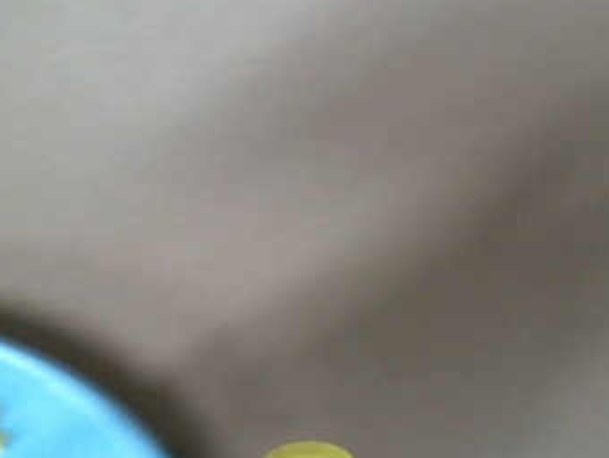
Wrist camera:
Prompt: i need the depth for pixel 195,94
A rough figure will do. Don't use digits.
Response: Twenty-one centimetres

Prompt: Where along the depth axis is pixel 521,190, counting from the camera? A rough figure will do. Don't use digits.
Response: Twenty-one centimetres

Prompt: What is the distance between pixel 373,339 and pixel 195,94, measured point to point? A rough figure will do. Don't use digits.
Response: Ten centimetres

Prompt: Is pixel 49,179 nearer than 30 centimetres to the camera or not?
Response: Yes

Prompt: Say whether pixel 281,98 is located less than 46 centimetres from the camera that shot this.
Response: Yes

Prompt: Taking depth into account, what's the distance between pixel 281,98 and pixel 281,276? A rough figure will do. Don't use digits.
Response: Six centimetres

Prompt: At what distance from the camera does pixel 435,302 appear? A rough figure will do. Don't use digits.
Response: Twenty-two centimetres

Prompt: From the camera, how far is pixel 281,276? A rough figure will do. Don't use digits.
Response: Twenty-two centimetres

